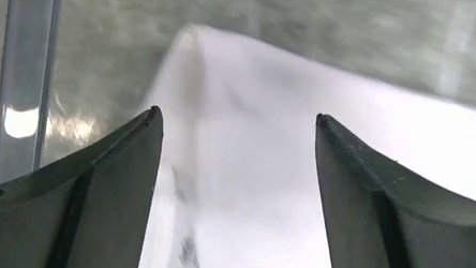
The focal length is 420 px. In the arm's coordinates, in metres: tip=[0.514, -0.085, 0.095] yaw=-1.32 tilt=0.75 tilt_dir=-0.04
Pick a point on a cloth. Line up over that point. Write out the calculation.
Cloth: at (236, 256)
Going straight down, the gripper lands at: (207, 81)
Gap right in the image: about 0.016 m
Gap up in the image: about -0.105 m
Image right, in the arm's axes = (cos(yaw), sin(yaw)) = (cos(-1.32), sin(-1.32)) = (0.248, -0.969)
Image up, in the arm's axes = (-sin(yaw), cos(yaw)) = (0.969, 0.248)
Move = gap right * image right + gap up * image up = 0.016 * (0.248, -0.969) + (-0.105) * (0.969, 0.248) = (-0.098, -0.042) m
Target = tip + move = (0.514, -0.085) + (-0.098, -0.042) = (0.416, -0.127) m
Distance to move = sqrt((-0.098)^2 + (-0.042)^2) = 0.107 m
Lined up before moving (within 0.02 m)? 0.107 >= 0.02, so no
